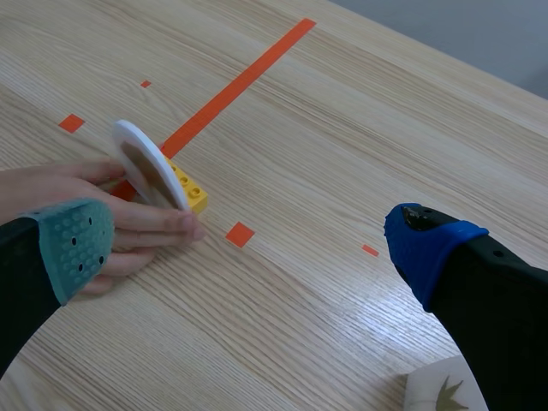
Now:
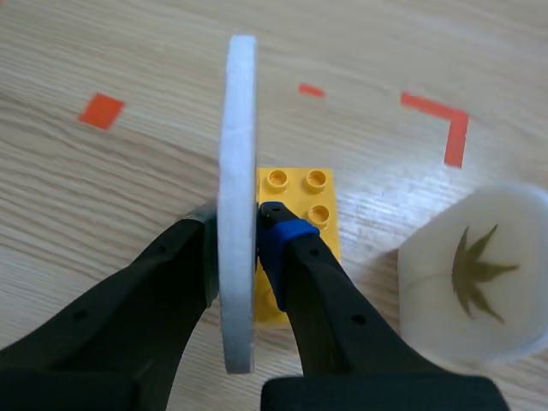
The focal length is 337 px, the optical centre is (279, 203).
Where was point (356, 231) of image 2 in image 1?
[383, 355]
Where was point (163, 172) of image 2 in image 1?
[270, 285]
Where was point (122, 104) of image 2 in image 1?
[254, 234]
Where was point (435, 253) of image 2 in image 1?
[429, 386]
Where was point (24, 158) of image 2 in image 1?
[193, 256]
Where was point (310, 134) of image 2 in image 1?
[365, 282]
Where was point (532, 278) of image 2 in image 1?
out of view
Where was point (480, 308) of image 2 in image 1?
out of view
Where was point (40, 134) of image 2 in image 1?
[204, 242]
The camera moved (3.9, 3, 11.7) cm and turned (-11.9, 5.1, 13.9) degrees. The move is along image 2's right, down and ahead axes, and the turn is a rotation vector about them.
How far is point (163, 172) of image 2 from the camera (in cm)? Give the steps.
In image 1: (270, 285)
Lens distortion: small
Corrected for the turn = (270, 285) rotated by (11.9, -5.1, -13.9) degrees = (252, 218)
Parallax in x = 252 - 163 = 89 px
Pixels from centre = 252 - 279 = -27 px
Depth = (focal length * move right - pixels from centre * move ahead) / parallax = (337 * 3.9 - (-27) * 11.7) / 89 = (1314.3 - (-315.9)) / 89 = 1630.2 / 89 = 18.3 cm
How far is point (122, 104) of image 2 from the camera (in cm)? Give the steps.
In image 1: (254, 234)
Lens distortion: small
Corrected for the turn = (254, 234) rotated by (11.9, -5.1, -13.9) degrees = (223, 173)
Parallax in x = 223 - 122 = 101 px
Pixels from centre = 223 - 279 = -56 px
Depth = (focal length * move right - pixels from centre * move ahead) / parallax = (337 * 3.9 - (-56) * 11.7) / 101 = (1314.3 - (-655.2)) / 101 = 1969.5 / 101 = 19.5 cm
